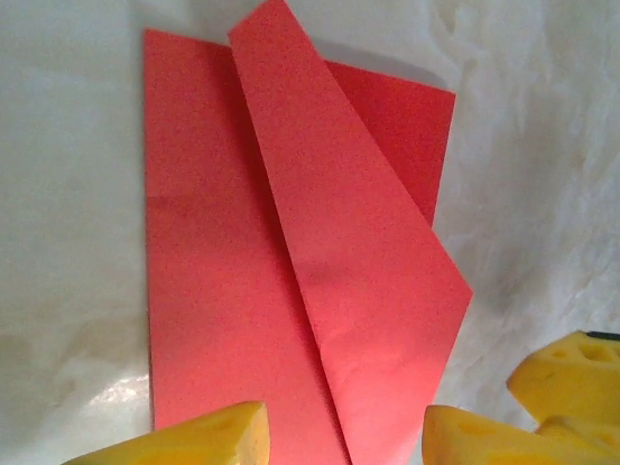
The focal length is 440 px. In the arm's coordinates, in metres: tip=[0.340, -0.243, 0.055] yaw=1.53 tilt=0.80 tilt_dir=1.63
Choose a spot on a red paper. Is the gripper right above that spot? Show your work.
Red paper: pixel (231, 333)
Where the gripper would land: (245, 355)
Gap right in the picture ~ -0.003 m
Gap up in the picture ~ 0.008 m
Picture right, in the arm's axes = (cos(yaw), sin(yaw)) = (cos(1.53), sin(1.53)) = (0.041, 0.999)
Picture up, in the arm's axes = (-sin(yaw), cos(yaw)) = (-0.999, 0.041)
Move = gap right * picture right + gap up * picture up = -0.003 * (0.041, 0.999) + 0.008 * (-0.999, 0.041) = (-0.008, -0.003) m
Goal = tip + move = (0.340, -0.243) + (-0.008, -0.003) = (0.332, -0.246) m
Length of the move = sqrt((-0.008)**2 + (-0.003)**2) = 0.009 m
Lined up (within 0.02 m)? 0.009 < 0.02, so yes
